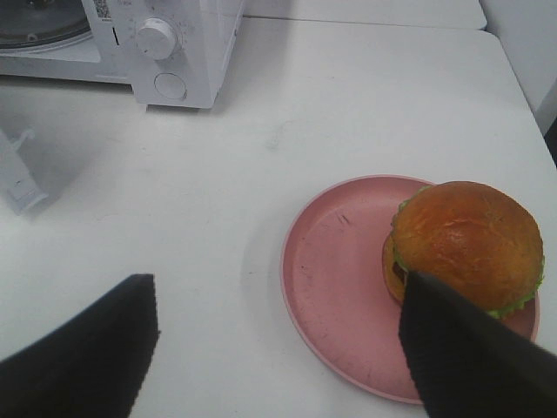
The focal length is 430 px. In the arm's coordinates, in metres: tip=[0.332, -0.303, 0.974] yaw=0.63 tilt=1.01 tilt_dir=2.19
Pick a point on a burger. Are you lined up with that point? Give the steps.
Burger: at (466, 239)
Spot straight below the gripper: below the image
Gap right in the image ≈ 0.119 m
Gap up in the image ≈ 0.089 m
Image right, in the arm's axes = (cos(yaw), sin(yaw)) = (cos(0.63), sin(0.63)) = (0.808, 0.589)
Image up, in the arm's axes = (-sin(yaw), cos(yaw)) = (-0.589, 0.808)
Move = gap right * image right + gap up * image up = 0.119 * (0.808, 0.589) + 0.089 * (-0.589, 0.808) = (0.044, 0.142) m
New position = tip + move = (0.332, -0.303) + (0.044, 0.142) = (0.376, -0.161) m
Length of the move = sqrt(0.044^2 + 0.142^2) = 0.149 m
Lined up (within 0.02 m)? 0.149 >= 0.02, so no
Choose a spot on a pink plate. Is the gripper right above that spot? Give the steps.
Pink plate: at (339, 279)
Spot straight below the gripper: below the image
Gap right in the image ≈ 0.063 m
Gap up in the image ≈ 0.124 m
Image right, in the arm's axes = (cos(yaw), sin(yaw)) = (cos(0.63), sin(0.63)) = (0.808, 0.589)
Image up, in the arm's axes = (-sin(yaw), cos(yaw)) = (-0.589, 0.808)
Move = gap right * image right + gap up * image up = 0.063 * (0.808, 0.589) + 0.124 * (-0.589, 0.808) = (-0.022, 0.137) m
New position = tip + move = (0.332, -0.303) + (-0.022, 0.137) = (0.310, -0.166) m
Length of the move = sqrt((-0.022)^2 + 0.137^2) = 0.139 m
Lined up (within 0.02 m)? 0.139 >= 0.02, so no
